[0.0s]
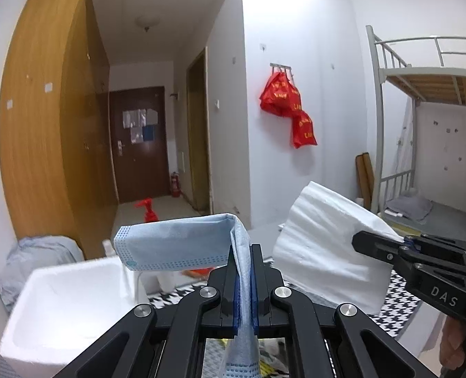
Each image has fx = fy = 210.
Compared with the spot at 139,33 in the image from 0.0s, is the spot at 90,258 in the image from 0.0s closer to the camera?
yes

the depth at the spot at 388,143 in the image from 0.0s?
Somewhere near 5.9 ft.

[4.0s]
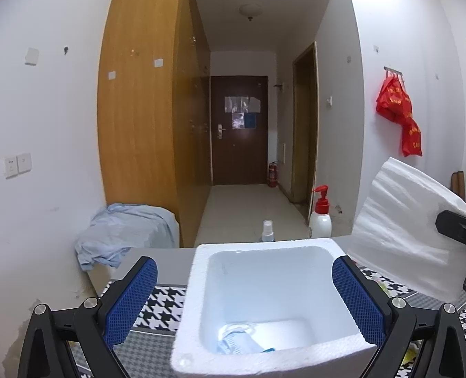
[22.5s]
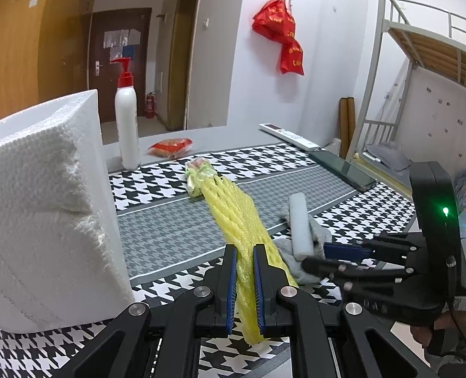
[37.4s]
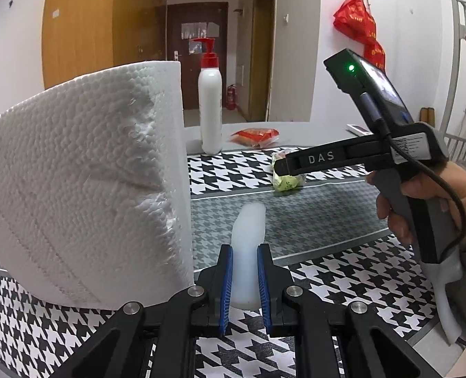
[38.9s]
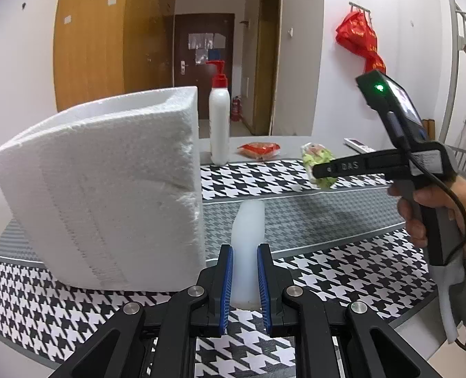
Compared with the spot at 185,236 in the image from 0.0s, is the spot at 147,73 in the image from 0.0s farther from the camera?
yes

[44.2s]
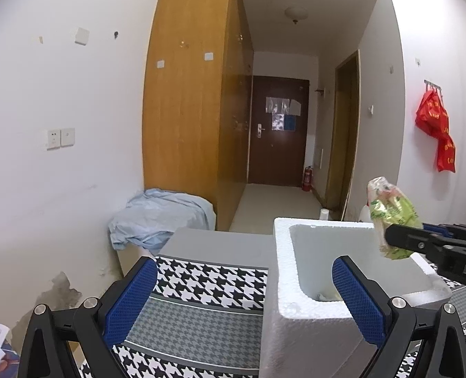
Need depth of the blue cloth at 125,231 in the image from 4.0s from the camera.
That's 3.6 ft.

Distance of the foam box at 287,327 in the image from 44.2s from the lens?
Close to 0.4 ft.

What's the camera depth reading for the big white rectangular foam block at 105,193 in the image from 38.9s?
Somewhere near 0.4 ft.

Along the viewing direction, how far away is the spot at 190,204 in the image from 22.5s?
Maybe 0.9 ft.

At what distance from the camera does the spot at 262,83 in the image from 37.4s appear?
Looks like 8.2 ft.

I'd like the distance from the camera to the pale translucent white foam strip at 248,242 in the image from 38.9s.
Its depth is about 0.4 ft.

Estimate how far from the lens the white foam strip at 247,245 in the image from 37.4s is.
Looks like 0.4 ft.

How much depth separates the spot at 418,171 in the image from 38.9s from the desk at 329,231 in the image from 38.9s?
That's about 0.4 ft.

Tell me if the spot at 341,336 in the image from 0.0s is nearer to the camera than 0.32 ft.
yes

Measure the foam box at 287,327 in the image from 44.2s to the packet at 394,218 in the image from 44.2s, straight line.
0.4 ft or so.

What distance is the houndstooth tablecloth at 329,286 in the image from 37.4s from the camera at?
Estimated at 0.5 ft.

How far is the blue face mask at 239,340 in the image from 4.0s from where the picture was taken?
0.8 ft.

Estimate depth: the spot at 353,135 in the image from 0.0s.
Estimated at 6.4 ft.

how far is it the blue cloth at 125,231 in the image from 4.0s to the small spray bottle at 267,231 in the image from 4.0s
That's roughly 3.3 ft.

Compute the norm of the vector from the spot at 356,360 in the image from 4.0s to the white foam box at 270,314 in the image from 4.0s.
The distance is about 0.6 ft.

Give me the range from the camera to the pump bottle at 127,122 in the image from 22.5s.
That's 1.0 ft.

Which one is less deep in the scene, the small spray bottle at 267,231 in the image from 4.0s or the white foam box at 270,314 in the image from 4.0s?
The white foam box, it seems.

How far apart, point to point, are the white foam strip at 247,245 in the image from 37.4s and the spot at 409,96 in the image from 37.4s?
7.0 ft

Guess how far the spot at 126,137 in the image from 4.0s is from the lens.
Maybe 4.2 ft.

